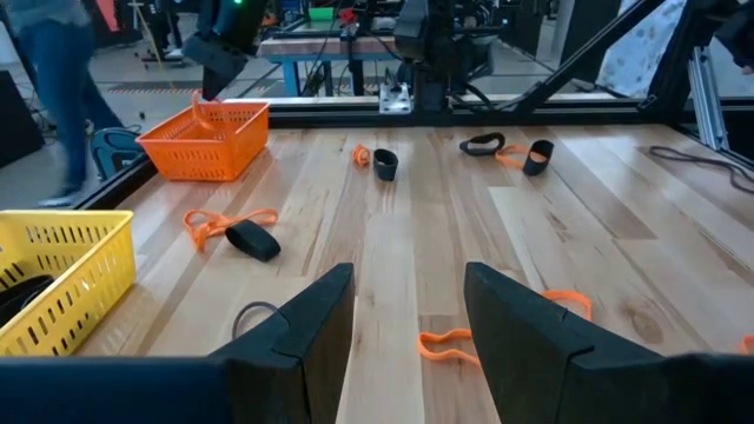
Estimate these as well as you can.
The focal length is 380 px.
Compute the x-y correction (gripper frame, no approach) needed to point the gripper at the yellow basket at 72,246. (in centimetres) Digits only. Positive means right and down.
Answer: (-25.5, 7.1)
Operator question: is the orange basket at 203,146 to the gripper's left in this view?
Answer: Yes
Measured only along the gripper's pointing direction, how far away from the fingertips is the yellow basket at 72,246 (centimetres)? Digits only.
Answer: 17.6
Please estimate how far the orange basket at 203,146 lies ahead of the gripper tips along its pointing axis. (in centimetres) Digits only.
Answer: 33.1
